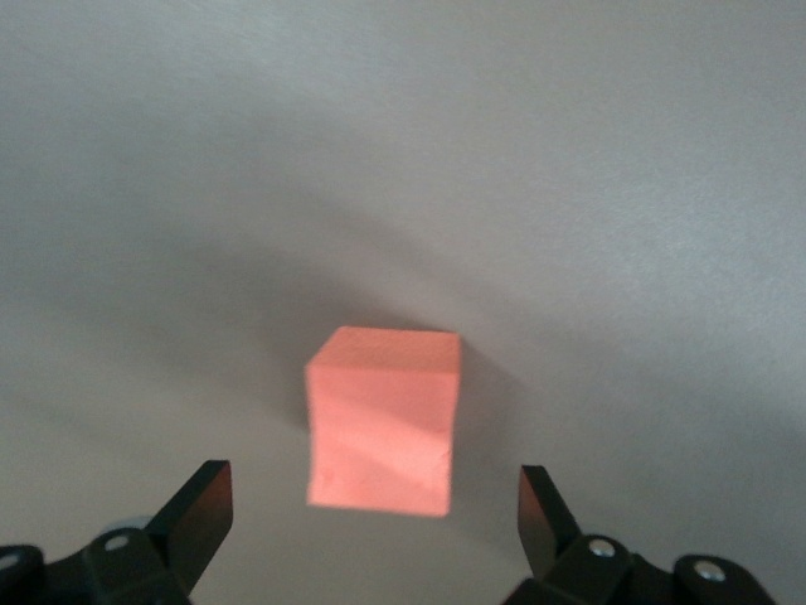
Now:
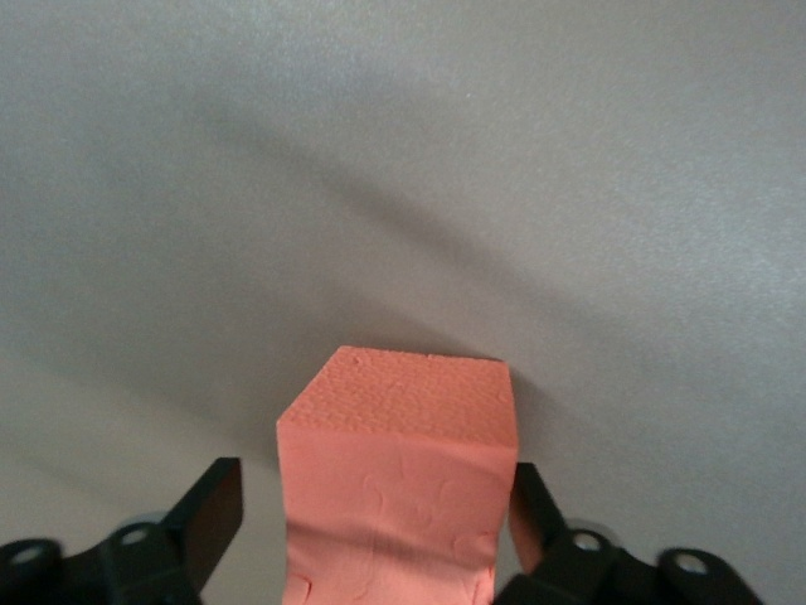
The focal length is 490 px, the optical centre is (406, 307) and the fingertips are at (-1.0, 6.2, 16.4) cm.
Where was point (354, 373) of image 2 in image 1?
[351, 340]
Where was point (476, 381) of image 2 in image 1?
[436, 344]
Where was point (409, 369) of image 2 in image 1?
[389, 338]
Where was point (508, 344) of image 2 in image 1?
[459, 322]
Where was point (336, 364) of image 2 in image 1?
[338, 336]
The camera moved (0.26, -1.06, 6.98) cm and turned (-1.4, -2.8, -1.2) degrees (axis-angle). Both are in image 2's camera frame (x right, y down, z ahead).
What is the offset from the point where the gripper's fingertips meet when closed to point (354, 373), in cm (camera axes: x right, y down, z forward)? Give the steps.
In image 1: (351, 340)
Lens distortion: small
Corrected for the turn = (351, 340) rotated by (1.4, 2.8, 1.2) degrees = (375, 327)
Disparity in y = 327 - 373 = -46 px
Pixels from centre = 327 - 307 = 20 px
Depth = (focal length * move down - pixels from centre * move ahead) / disparity = (490 * (-1.06) - 20 * 6.98) / (-46) = (-519.4 - 139.6) / (-46) = -659 / (-46) = 14.3 cm
Right of the camera = (x - centre x) * depth / focal length = (354 - 406) * 14.3 / 490 = -1.5 cm
Down from the camera = (y - centre y) * depth / focal length = (373 - 307) * 14.3 / 490 = 1.9 cm
From the fingertips = (right, down, depth) - fingertips = (-1.5, 1.9, 14.3) - (-1.0, 6.2, 16.4) = (-0.5, -4.3, -2.1) cm
Between the fingers? no
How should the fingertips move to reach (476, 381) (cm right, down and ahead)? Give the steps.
In image 1: (436, 344)
Lens distortion: small
Corrected for the turn = (436, 344) rotated by (1.4, 2.8, 1.2) degrees = (459, 333)
Disparity in y = 333 - 381 = -48 px
Pixels from centre = 333 - 307 = 26 px
Depth = (focal length * move down - pixels from centre * move ahead) / disparity = (490 * (-1.06) - 26 * 6.98) / (-48) = (-519.4 - 181.48) / (-48) = -700.88 / (-48) = 14.6 cm
Right of the camera = (x - centre x) * depth / focal length = (476 - 406) * 14.6 / 490 = 2.1 cm
Down from the camera = (y - centre y) * depth / focal length = (381 - 307) * 14.6 / 490 = 2.2 cm
From the fingertips = (right, down, depth) - fingertips = (2.1, 2.2, 14.6) - (-1.0, 6.2, 16.4) = (3.1, -4.0, -1.8) cm
Between the fingers? no
